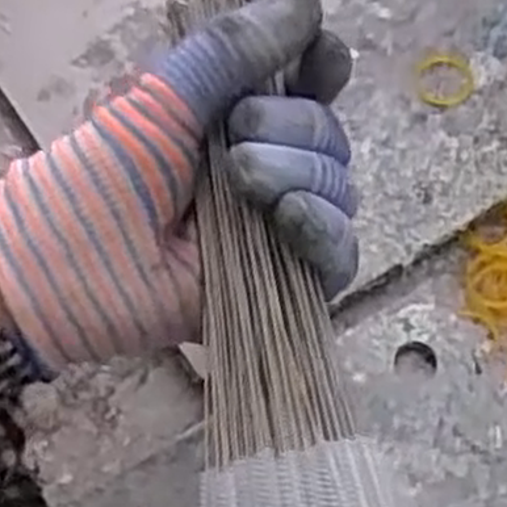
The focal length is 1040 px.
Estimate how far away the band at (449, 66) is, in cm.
51.7
